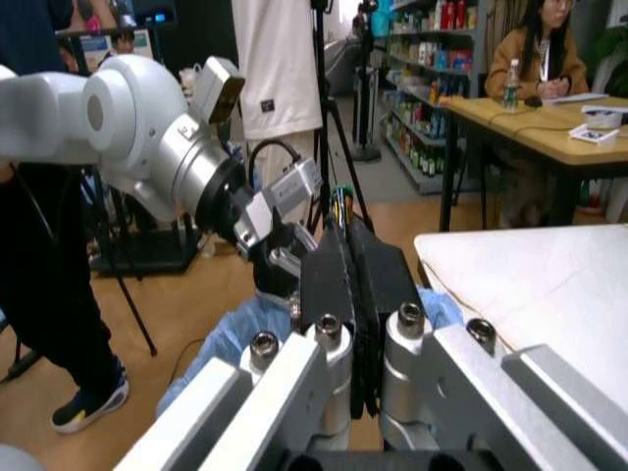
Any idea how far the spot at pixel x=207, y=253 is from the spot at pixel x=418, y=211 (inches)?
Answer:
About 65.6 in, straight-line.
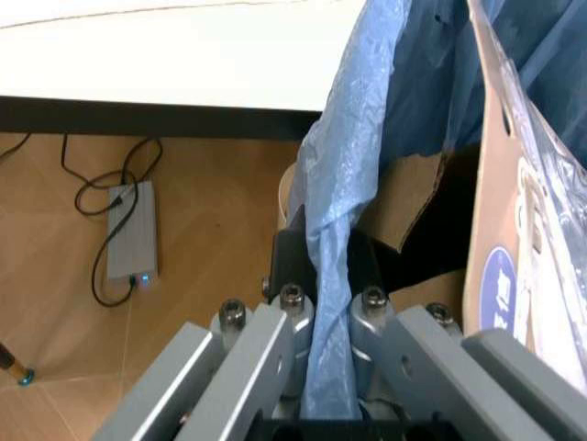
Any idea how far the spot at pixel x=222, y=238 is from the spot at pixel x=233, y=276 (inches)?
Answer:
About 4.4 in, straight-line.
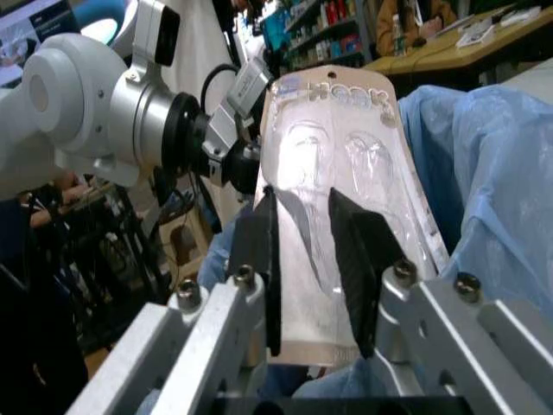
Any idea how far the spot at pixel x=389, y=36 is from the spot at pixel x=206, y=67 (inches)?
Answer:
About 58.2 in, straight-line.
